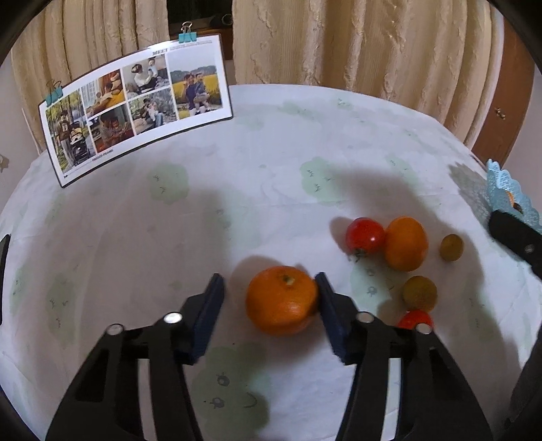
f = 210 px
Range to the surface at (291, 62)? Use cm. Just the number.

45.0

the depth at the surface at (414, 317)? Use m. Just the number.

0.094

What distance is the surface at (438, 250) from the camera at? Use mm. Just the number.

146

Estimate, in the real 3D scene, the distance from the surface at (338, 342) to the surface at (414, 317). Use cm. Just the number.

6.7

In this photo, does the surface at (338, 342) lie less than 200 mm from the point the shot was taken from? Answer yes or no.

yes

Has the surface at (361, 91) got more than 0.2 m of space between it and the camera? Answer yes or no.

yes

